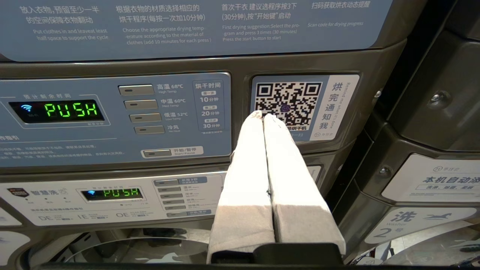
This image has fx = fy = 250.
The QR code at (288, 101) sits 0.233 m from the camera.
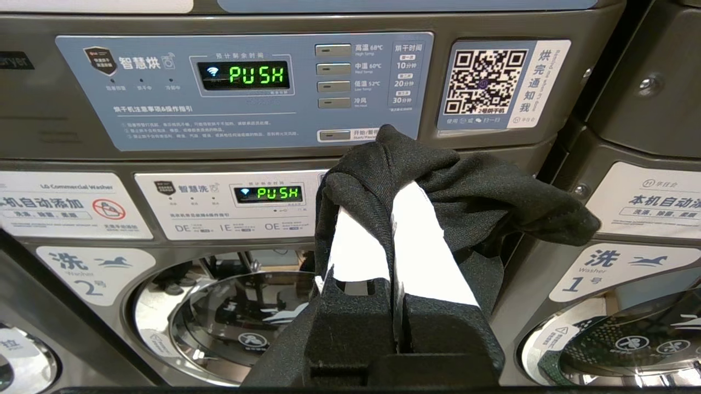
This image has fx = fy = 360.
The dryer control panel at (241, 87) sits 0.287 m from the camera.
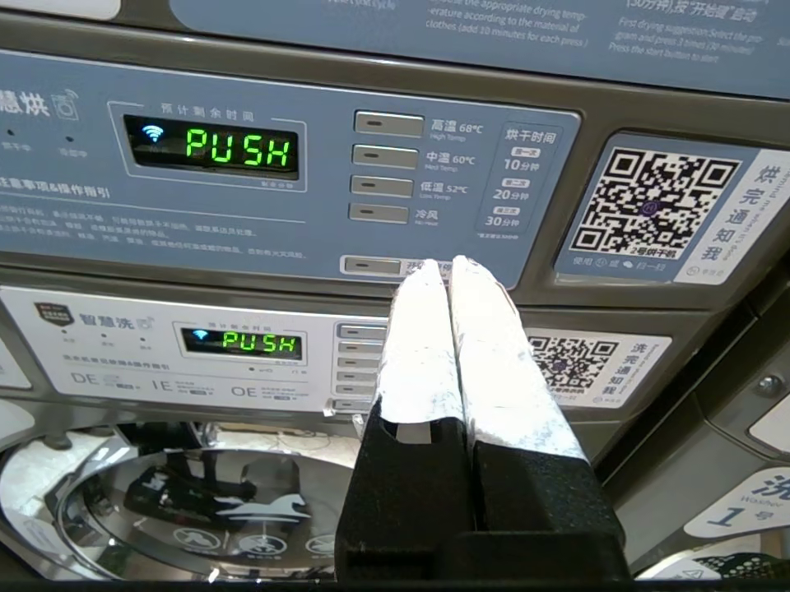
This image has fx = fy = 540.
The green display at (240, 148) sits 0.217 m from the camera.
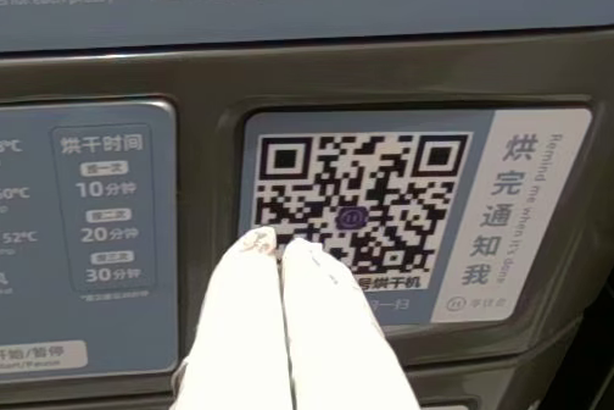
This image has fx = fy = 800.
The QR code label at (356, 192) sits 0.233 m from the camera.
